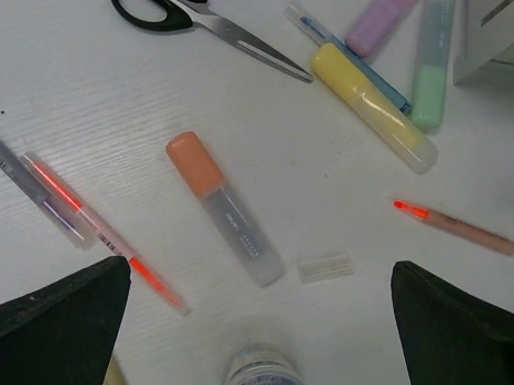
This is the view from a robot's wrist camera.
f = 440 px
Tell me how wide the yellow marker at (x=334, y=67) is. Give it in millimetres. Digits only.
23
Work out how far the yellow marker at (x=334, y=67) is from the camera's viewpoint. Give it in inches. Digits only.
12.3
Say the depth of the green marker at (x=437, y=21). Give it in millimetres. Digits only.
329
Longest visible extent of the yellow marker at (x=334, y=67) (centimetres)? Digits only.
11.9
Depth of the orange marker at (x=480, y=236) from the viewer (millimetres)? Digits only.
330
